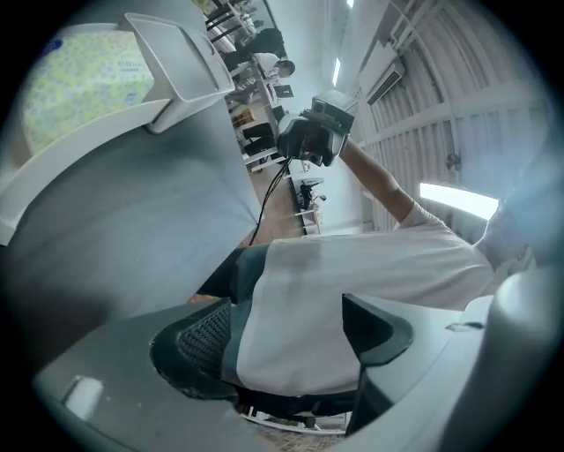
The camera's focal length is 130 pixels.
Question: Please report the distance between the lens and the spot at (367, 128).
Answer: around 258.6 cm

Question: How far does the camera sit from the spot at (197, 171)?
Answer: around 23.0 cm

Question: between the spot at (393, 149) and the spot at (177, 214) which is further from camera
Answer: the spot at (393, 149)

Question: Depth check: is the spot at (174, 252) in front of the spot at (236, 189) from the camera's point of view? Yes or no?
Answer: yes

